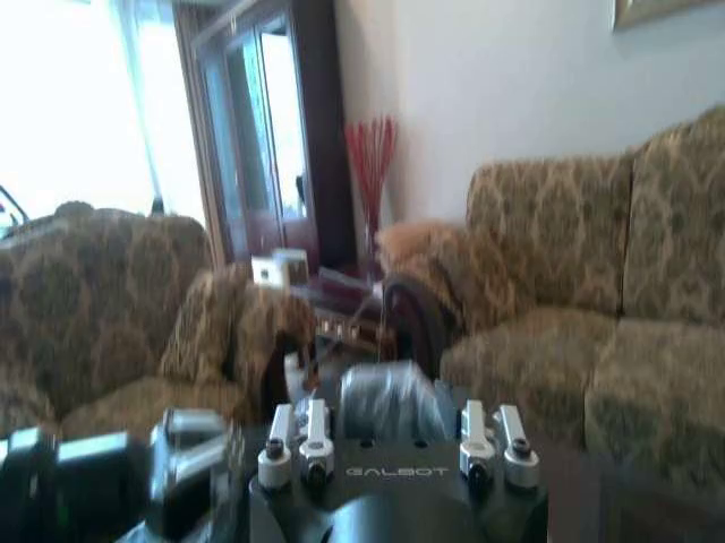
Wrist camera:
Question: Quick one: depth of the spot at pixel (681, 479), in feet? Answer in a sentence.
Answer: The range from the camera to the spot at pixel (681, 479) is 3.2 ft.

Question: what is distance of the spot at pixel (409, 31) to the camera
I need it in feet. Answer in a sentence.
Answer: Looking through the camera, the spot at pixel (409, 31) is about 8.1 ft away.

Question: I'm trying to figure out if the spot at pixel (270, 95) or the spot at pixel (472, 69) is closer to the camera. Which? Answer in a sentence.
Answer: Between the spot at pixel (270, 95) and the spot at pixel (472, 69), the one that comes first in depth is the spot at pixel (472, 69).

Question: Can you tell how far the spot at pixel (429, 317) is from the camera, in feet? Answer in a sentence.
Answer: The photo places the spot at pixel (429, 317) at a depth of 5.3 ft.

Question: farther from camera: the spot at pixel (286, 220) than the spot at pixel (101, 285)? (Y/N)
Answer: Y

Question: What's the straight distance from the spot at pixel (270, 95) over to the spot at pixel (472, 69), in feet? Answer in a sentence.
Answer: Taking depth into account, the spot at pixel (270, 95) and the spot at pixel (472, 69) are 5.3 ft apart.

